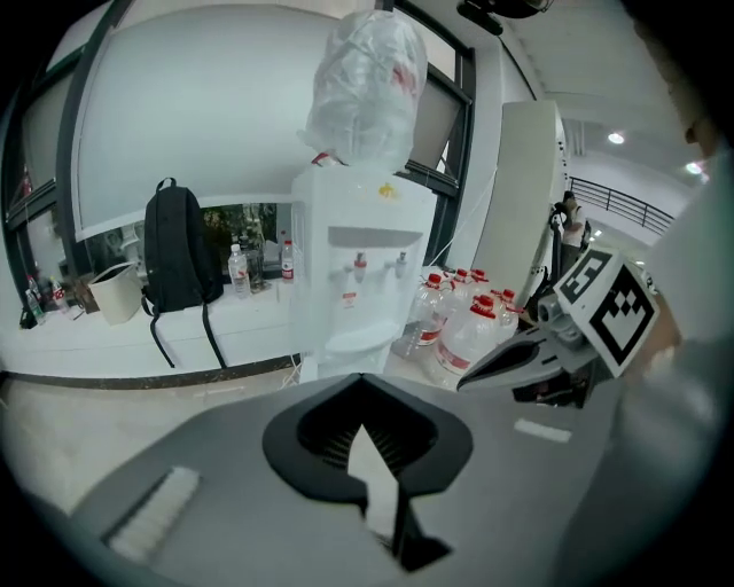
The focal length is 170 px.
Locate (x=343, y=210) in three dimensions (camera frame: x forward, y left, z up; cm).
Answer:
(27.9, 3.3, 13.9)

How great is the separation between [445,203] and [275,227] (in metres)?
1.35

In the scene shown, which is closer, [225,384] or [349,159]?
[349,159]

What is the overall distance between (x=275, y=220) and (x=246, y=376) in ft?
2.71

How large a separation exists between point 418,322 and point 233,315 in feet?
2.83

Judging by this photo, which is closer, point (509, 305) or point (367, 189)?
point (367, 189)

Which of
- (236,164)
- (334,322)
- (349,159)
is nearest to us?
(349,159)

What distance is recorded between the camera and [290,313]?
0.69 m

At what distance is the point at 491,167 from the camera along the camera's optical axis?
0.96 meters

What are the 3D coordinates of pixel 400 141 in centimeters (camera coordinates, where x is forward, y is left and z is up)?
(32.4, -8.8, 35.0)

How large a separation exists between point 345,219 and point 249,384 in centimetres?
86.7

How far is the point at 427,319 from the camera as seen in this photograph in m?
0.86

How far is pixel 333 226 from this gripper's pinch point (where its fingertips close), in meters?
0.25

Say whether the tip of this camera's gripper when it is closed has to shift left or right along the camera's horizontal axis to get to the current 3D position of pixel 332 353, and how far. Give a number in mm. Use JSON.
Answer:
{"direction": "left", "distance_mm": 87}

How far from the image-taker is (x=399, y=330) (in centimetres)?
53.3

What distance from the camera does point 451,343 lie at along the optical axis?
717 millimetres

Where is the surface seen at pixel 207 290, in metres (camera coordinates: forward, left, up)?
(0.540, 0.606, 0.004)

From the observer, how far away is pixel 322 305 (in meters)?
0.36

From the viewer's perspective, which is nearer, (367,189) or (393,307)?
(367,189)

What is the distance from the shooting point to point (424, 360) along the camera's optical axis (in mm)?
936

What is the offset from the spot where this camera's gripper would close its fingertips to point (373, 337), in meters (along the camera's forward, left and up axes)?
(0.361, -0.020, -0.074)

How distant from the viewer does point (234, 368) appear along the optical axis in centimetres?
67.0

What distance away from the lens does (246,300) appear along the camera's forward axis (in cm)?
63.1

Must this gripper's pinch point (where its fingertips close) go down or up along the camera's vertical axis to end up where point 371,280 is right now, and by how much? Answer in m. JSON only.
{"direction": "up", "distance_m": 0.081}

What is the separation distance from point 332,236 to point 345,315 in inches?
8.37

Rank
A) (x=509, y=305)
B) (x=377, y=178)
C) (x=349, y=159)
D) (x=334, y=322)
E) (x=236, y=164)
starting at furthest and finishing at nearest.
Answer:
(x=509, y=305) > (x=236, y=164) > (x=334, y=322) > (x=349, y=159) > (x=377, y=178)

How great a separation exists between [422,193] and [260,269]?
2.385ft
